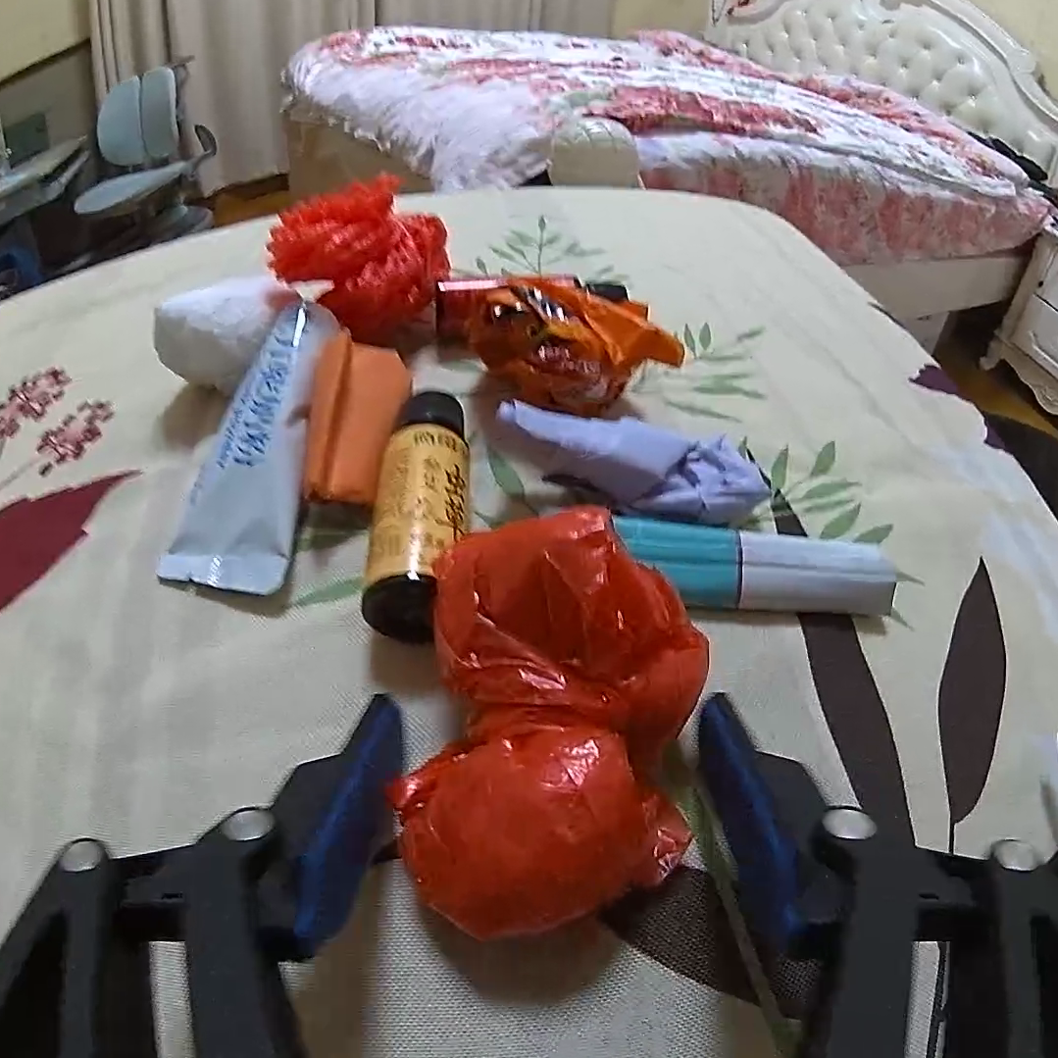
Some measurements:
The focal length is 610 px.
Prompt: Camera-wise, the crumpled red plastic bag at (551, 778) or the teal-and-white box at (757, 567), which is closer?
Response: The crumpled red plastic bag

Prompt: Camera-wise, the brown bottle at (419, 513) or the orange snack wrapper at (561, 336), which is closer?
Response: The brown bottle

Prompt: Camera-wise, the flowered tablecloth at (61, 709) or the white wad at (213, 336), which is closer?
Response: The flowered tablecloth

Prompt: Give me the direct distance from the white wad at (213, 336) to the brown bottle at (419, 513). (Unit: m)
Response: 0.107m

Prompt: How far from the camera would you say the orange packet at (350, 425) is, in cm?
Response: 15.7cm

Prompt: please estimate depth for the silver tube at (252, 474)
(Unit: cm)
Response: 14.6cm

